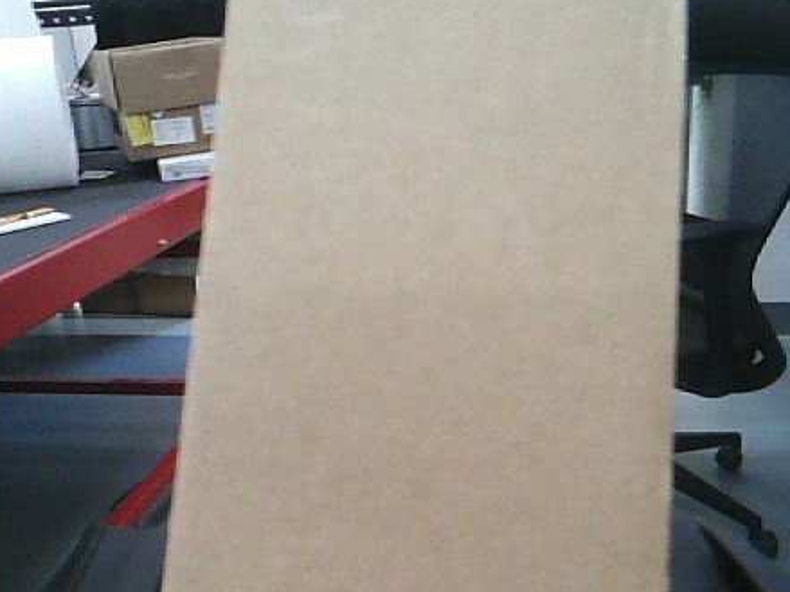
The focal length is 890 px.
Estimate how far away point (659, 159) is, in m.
0.086
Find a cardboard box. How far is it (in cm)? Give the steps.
Position in the image: (423, 369)
Edge pixels: (191, 359), (672, 375)
Apparent size = √((672 - 191)² + (375 - 359)²) = 481 px
Physical size ≈ 4.6 cm
Distance from the camera = focal length × physical size / apparent size = 890 × 4.6 / 481 = 8.5 cm
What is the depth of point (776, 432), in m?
2.365
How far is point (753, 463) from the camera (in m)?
2.241
